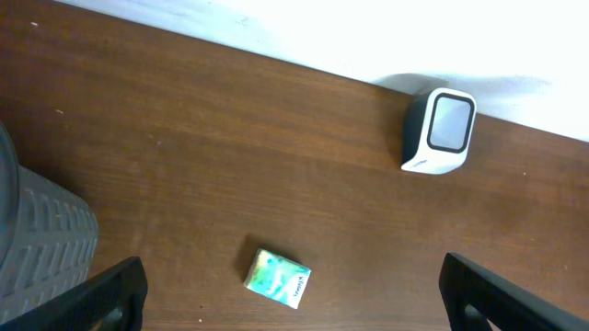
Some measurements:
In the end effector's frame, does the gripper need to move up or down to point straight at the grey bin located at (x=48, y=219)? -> down
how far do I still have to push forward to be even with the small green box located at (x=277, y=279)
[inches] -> about 8.3 inches
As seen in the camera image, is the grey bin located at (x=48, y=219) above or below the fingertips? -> above
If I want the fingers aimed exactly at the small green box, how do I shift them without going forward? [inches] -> 0.9 inches to the left, 9.1 inches down
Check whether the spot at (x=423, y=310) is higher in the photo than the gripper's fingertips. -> no
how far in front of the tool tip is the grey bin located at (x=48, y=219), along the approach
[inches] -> about 4.3 inches
